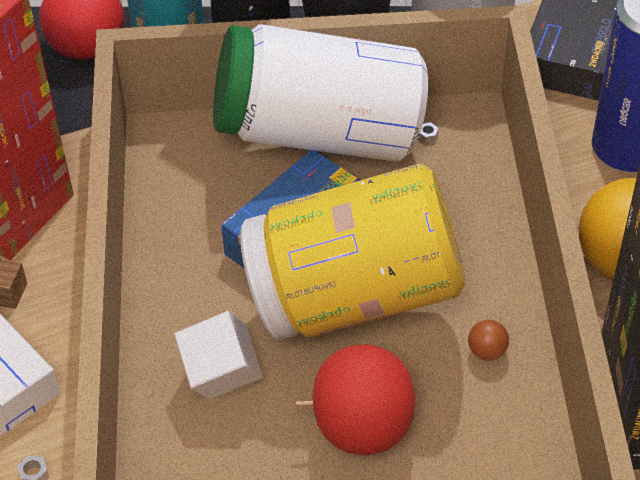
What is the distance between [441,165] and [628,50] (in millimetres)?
159

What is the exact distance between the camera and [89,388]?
0.801m

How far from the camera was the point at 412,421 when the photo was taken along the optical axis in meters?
0.868

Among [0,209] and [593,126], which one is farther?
[593,126]

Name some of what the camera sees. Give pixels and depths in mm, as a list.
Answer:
- cube (218, 355): 849 mm
- ball (488, 340): 877 mm

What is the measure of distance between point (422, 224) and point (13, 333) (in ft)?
0.876

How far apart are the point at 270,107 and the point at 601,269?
0.237 meters

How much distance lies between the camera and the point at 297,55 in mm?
922

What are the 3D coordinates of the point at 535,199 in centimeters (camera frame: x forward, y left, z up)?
(93.4, -14.2, 2.7)

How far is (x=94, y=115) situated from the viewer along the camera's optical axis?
3.081 feet

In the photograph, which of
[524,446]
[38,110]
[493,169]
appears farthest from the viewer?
[493,169]

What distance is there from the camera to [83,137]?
1030mm

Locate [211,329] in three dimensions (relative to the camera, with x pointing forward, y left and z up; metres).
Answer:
(0.855, 0.065, -0.054)

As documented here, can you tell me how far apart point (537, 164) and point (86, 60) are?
36.8 centimetres

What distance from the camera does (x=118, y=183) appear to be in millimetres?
960

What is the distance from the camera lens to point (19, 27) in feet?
2.823

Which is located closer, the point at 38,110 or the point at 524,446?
the point at 524,446

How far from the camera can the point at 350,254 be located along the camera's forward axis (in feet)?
2.703
